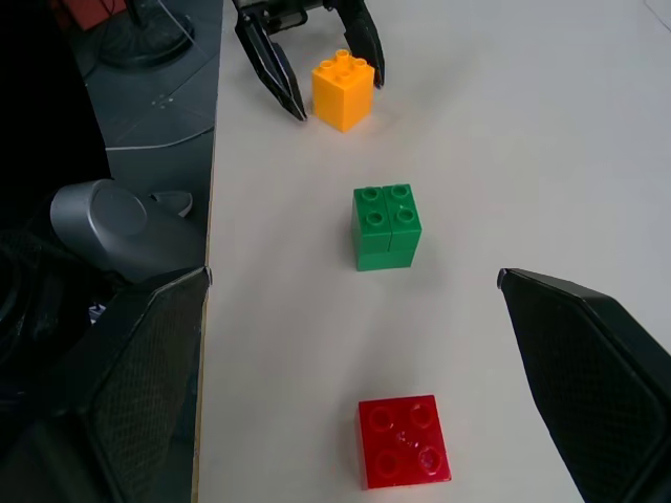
<question>Depth to the green cube at (386, 225), please.
A) 410 mm
B) 205 mm
C) 103 mm
D) 51 mm</question>
<answer>B) 205 mm</answer>
<question>Point (590, 389) closer than the red cube at (404, 439)?
A) Yes
B) No</question>
<answer>A) Yes</answer>
<question>how far away is point (67, 259) from the camera in this shot
A) 623 mm
B) 343 mm</question>
<answer>B) 343 mm</answer>
<question>point (360, 411) or point (337, 239) nearer to camera
A) point (360, 411)
B) point (337, 239)</question>
<answer>A) point (360, 411)</answer>
<question>i need the depth for point (293, 240)
A) 397 mm
B) 245 mm</question>
<answer>B) 245 mm</answer>
<question>Is point (287, 211) less than 170 mm out from the lens?
A) Yes
B) No</question>
<answer>B) No</answer>
